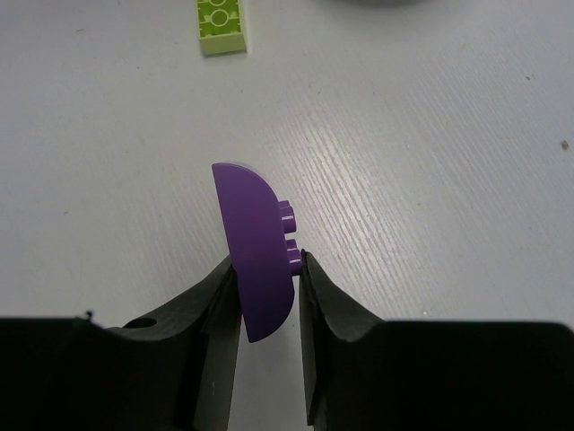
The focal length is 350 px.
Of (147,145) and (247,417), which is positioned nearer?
(247,417)

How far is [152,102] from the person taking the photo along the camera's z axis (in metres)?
0.26

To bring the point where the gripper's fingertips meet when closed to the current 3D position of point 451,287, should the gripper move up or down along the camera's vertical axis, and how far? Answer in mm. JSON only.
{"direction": "down", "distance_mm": 30}

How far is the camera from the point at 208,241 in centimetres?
25.2

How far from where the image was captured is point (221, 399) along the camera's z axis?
0.10m

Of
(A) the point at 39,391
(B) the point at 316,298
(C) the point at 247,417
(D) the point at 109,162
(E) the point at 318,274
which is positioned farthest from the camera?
(D) the point at 109,162

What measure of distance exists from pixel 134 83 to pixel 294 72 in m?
0.12

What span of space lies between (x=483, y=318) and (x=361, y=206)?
0.11 m

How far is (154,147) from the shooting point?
0.26m

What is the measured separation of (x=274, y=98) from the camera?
0.26 metres

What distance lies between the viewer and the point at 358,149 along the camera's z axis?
0.26m

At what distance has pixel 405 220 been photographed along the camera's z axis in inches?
9.77

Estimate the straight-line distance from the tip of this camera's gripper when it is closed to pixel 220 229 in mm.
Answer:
112

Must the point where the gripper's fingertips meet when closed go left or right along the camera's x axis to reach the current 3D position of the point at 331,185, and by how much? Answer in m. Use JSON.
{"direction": "right", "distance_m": 0.038}

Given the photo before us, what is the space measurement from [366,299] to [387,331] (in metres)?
0.22

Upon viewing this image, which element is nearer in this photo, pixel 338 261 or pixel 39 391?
pixel 39 391

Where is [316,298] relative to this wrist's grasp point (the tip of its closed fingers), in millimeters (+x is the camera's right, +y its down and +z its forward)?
(14, 4, -55)

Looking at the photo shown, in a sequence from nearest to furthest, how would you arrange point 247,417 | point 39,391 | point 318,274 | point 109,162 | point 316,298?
point 39,391
point 316,298
point 318,274
point 247,417
point 109,162

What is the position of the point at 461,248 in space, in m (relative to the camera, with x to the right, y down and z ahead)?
(0.122, 0.019, 0.245)

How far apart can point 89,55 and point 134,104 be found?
56 millimetres

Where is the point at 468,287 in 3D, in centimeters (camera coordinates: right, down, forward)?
(12.6, 4.6, 24.2)

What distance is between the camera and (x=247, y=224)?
11.6cm

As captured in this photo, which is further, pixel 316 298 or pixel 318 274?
pixel 318 274

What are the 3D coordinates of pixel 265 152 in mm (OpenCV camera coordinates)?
(-16, -50, 257)

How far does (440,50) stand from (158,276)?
26.6cm

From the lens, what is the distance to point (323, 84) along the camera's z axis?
26.1cm

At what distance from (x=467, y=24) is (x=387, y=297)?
212 mm
